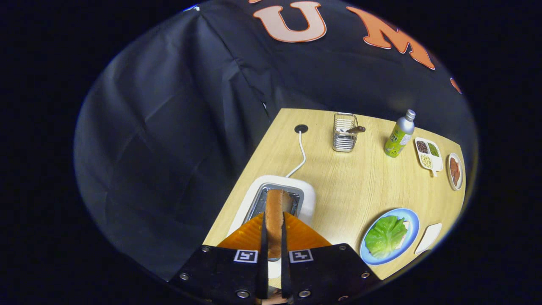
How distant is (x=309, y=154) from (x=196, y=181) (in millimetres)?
633

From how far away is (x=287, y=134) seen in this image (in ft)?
1.83

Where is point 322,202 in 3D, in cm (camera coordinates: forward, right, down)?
(35.4, 13.3, 14.2)

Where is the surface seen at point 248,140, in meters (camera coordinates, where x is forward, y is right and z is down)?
(0.972, -0.188, -0.145)

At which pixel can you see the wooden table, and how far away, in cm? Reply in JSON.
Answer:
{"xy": [351, 186], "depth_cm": 35.3}

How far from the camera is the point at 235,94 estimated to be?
742mm

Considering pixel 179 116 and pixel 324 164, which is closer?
pixel 324 164

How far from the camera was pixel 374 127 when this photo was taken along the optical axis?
1.471 ft

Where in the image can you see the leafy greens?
[384,235]

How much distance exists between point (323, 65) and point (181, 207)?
111.1cm

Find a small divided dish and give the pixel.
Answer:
[428,154]

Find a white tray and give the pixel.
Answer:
(428, 237)

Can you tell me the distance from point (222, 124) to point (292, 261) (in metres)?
0.87

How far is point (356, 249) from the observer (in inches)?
9.07

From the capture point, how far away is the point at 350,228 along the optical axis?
0.28 m

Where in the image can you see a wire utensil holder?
[344, 133]

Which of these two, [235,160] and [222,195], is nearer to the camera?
[222,195]

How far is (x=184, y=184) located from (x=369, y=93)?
3.500ft

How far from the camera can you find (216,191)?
820 millimetres

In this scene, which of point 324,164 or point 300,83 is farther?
point 300,83

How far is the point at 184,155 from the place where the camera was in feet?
2.00

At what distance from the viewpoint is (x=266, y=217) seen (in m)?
0.12

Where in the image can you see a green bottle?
(399, 135)
